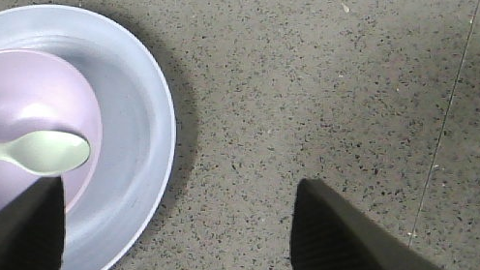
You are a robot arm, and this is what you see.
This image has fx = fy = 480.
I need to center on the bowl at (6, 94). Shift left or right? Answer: Left
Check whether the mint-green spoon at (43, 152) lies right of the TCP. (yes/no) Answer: No
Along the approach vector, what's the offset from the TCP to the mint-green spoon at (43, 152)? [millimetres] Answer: 200 millimetres
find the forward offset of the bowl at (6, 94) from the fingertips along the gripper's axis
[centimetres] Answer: 23.4 centimetres
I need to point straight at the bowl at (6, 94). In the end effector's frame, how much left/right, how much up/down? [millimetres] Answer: 128 millimetres to the left, 57 millimetres down
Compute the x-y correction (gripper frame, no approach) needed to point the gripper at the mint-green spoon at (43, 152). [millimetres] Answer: 96 millimetres to the left, 88 millimetres down
